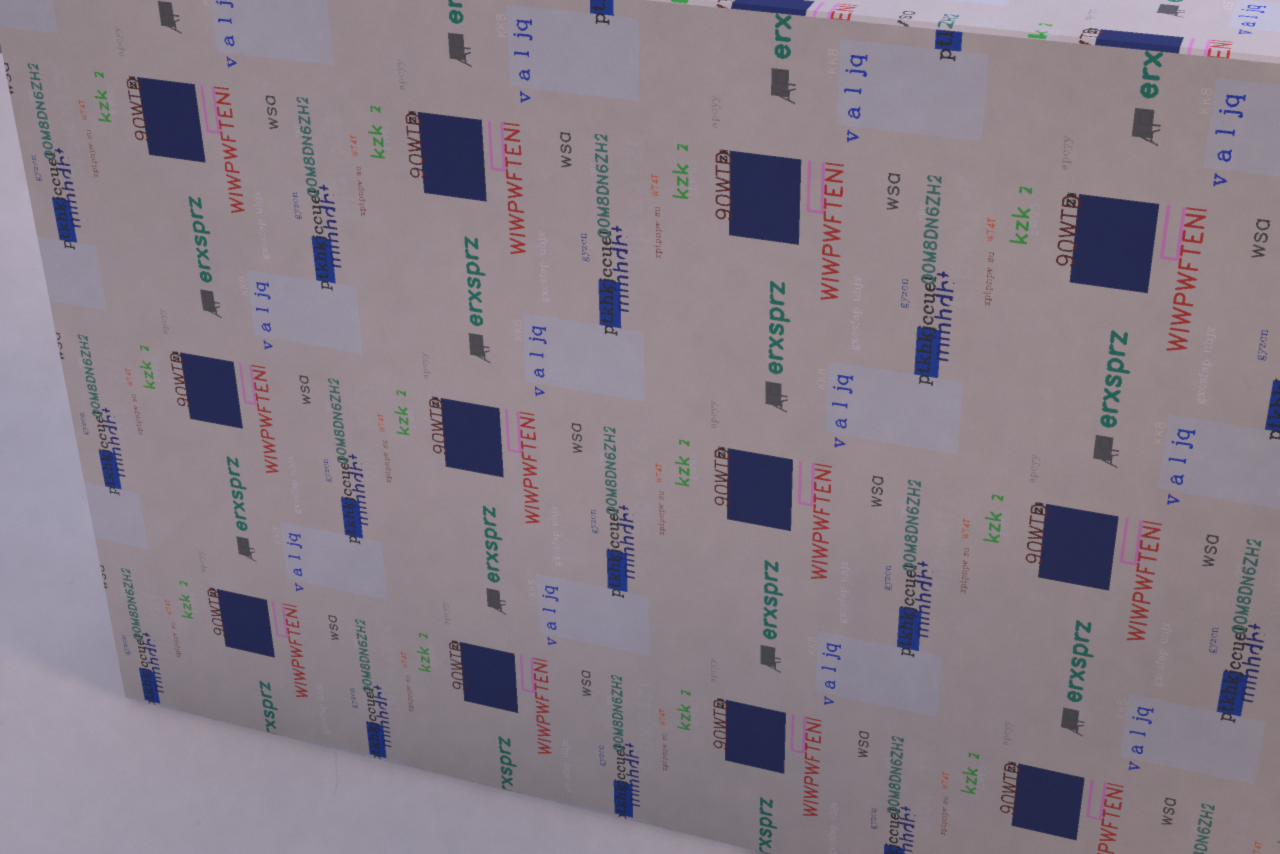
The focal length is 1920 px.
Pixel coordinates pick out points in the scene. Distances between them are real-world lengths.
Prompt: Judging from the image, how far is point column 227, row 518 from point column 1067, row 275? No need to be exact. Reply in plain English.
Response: About 193 millimeters, straight-line.

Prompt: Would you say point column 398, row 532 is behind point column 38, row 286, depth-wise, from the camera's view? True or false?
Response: false

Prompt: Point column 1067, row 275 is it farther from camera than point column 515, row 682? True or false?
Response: false

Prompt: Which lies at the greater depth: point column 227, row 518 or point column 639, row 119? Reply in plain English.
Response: The farther one is point column 227, row 518.

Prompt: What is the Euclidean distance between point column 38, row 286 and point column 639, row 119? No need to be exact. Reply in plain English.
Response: 381 millimeters

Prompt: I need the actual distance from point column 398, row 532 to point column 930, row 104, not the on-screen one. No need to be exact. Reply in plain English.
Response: roughly 151 millimeters

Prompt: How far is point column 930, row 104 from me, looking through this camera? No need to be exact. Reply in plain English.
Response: Roughly 313 millimeters.

